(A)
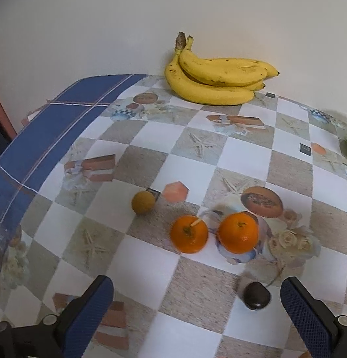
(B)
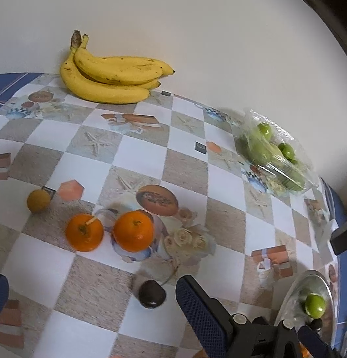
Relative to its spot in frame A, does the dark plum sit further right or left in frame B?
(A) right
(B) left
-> B
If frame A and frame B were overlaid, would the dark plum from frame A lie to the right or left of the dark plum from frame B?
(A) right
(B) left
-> A
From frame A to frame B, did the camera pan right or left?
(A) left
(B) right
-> B
